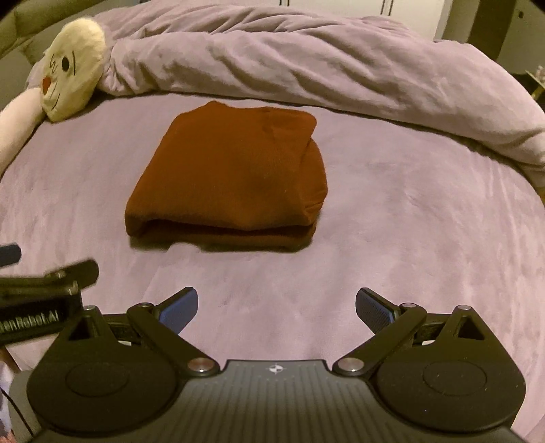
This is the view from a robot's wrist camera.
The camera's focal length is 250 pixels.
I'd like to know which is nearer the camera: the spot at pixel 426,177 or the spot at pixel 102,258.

The spot at pixel 102,258

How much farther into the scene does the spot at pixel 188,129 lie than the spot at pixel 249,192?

Approximately 8 centimetres

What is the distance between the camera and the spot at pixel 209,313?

Approximately 24 centimetres

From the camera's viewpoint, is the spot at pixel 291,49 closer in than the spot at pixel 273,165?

Nope

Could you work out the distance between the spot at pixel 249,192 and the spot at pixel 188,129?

Approximately 18 centimetres

